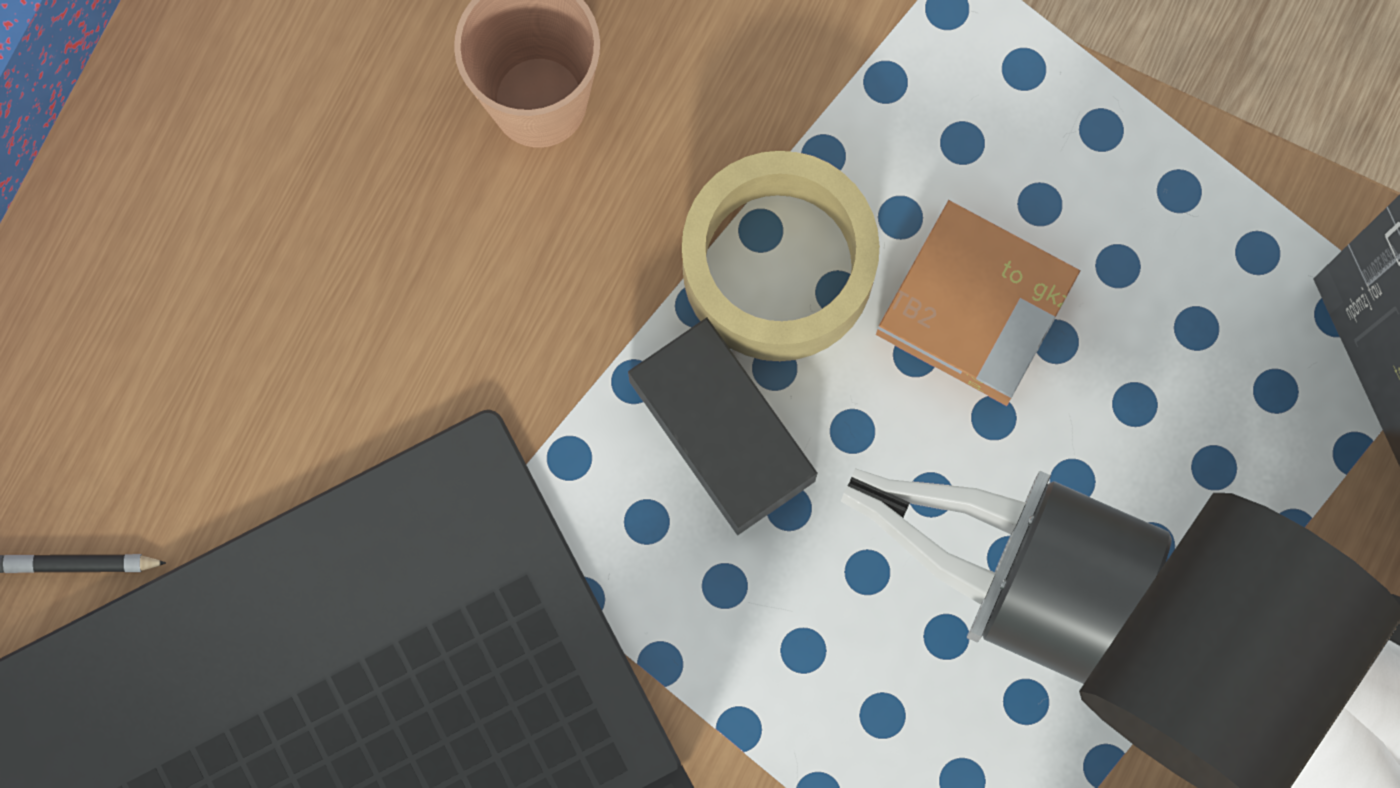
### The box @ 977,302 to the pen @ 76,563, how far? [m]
~0.48 metres

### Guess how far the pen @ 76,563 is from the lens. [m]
The pen @ 76,563 sits about 1.46 metres away.

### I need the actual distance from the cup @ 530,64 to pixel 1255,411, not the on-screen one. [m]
approx 0.42 metres

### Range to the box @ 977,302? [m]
The depth is 1.46 metres.

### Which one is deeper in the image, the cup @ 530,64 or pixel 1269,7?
I think pixel 1269,7.

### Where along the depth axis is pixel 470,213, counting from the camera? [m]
1.50 metres or so.

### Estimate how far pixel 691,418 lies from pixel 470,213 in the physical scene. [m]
0.17 metres

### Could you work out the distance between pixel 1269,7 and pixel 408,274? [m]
I get 0.93 metres.

